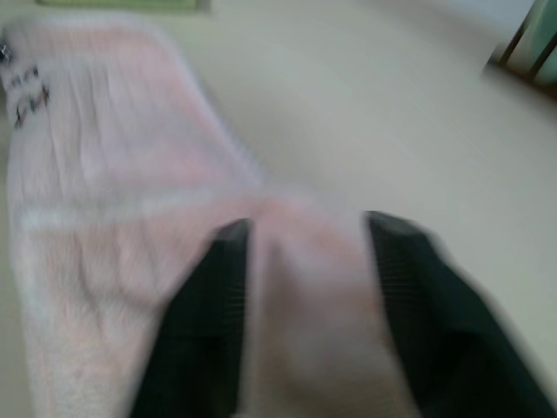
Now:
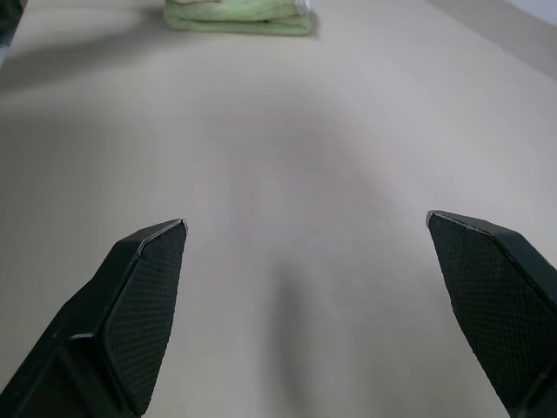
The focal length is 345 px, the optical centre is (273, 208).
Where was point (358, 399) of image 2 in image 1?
out of view
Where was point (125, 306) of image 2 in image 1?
on the gripper
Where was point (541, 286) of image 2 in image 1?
on the gripper
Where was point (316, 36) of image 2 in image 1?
[202, 13]
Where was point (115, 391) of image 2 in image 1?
on the gripper
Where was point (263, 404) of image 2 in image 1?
out of view
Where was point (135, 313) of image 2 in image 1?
on the gripper
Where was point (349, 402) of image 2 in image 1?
out of view
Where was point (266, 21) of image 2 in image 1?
out of view
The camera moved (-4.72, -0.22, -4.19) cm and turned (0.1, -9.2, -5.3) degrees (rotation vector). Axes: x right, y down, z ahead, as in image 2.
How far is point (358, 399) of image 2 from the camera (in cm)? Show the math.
In image 1: out of view, so can't triangulate
Estimated depth ≈ 13.3 cm
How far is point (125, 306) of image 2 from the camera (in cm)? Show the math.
In image 1: it moves with the camera, so can't triangulate
Estimated depth ≈ 6.2 cm
